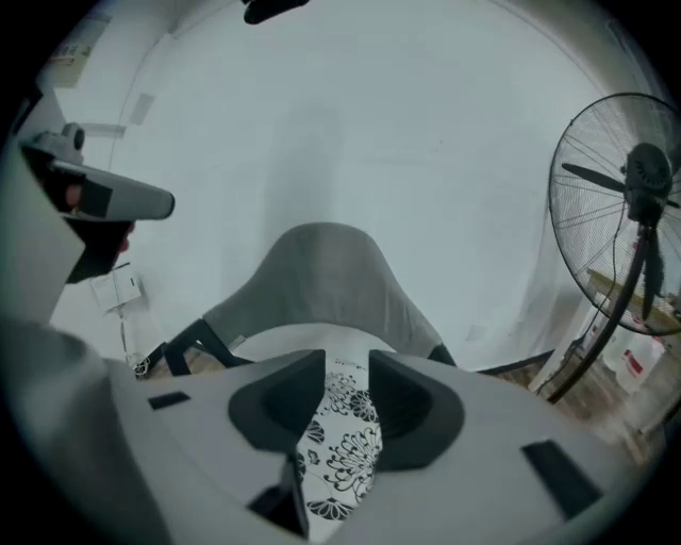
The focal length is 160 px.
Point <337, 276> appears at a camera distance of 42 cm.
Looking through the camera, point <368, 166> is about 40 cm away.
Judging by eye, point <267, 150> is 40 cm from the camera.
Measured from the camera, point <316, 184> is 43 cm away.
Point <341, 273> lies at a distance from point <342, 190> of about 24 cm.
